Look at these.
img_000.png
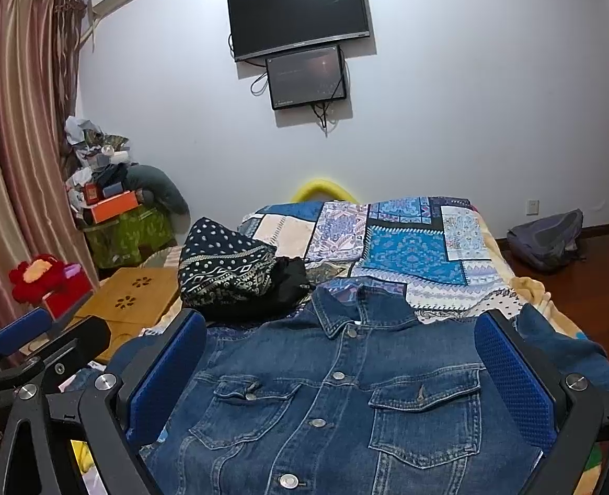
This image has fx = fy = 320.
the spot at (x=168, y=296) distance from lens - 1.0 m
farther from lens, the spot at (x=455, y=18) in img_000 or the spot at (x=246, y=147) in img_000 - the spot at (x=246, y=147) in img_000
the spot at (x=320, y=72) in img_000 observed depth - 1.4 m
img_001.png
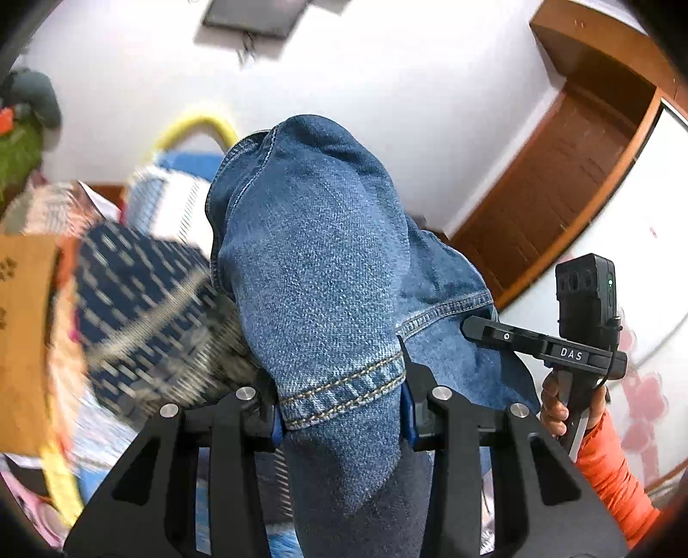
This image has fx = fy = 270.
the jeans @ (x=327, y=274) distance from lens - 0.1 m
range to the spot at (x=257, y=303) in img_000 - 0.6 m
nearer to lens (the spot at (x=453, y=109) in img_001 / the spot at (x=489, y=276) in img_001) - the spot at (x=453, y=109) in img_001
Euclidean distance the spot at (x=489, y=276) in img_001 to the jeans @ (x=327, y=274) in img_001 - 2.1 m
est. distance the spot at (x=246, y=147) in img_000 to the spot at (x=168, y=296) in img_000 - 1.0 m
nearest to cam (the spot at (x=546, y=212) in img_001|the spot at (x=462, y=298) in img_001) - the spot at (x=462, y=298) in img_001
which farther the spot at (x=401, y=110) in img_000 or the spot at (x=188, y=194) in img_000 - the spot at (x=188, y=194) in img_000
